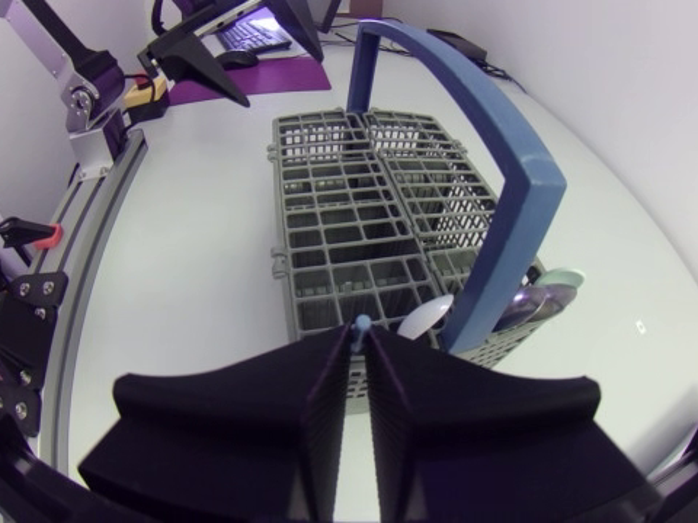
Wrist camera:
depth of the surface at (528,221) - 3.4 in
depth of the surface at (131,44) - 65.6 in
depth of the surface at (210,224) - 13.4 in
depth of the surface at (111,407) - 8.0 in
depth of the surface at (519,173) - 3.2 in
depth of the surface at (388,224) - 7.0 in
